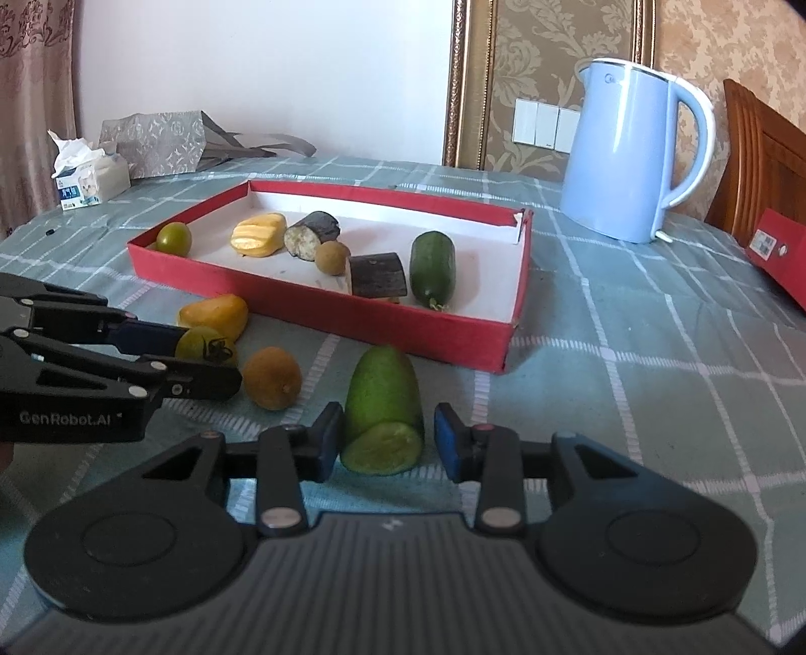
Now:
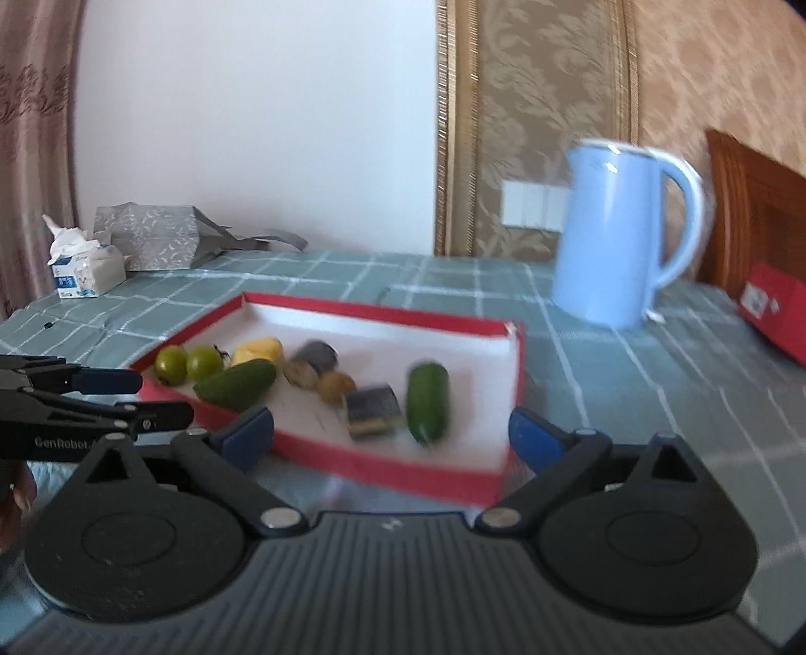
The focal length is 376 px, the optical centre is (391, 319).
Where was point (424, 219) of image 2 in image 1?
[435, 133]
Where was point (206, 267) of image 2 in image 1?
[212, 170]
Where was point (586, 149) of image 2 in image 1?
[599, 65]
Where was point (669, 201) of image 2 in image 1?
[683, 139]
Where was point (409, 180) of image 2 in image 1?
[421, 94]
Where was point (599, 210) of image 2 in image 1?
[611, 124]
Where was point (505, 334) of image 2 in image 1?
[513, 222]
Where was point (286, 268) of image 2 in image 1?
[293, 169]
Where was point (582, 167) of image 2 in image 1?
[595, 82]
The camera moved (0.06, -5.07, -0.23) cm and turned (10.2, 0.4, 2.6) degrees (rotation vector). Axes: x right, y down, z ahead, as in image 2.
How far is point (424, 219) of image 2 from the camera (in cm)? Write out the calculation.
Match in image 1: (435, 133)
Lens distortion: too large to triangulate
Depth ≈ 81.3 cm
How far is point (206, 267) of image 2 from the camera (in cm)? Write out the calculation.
Match in image 1: (212, 170)
Lens distortion: too large to triangulate
Depth ≈ 61.8 cm
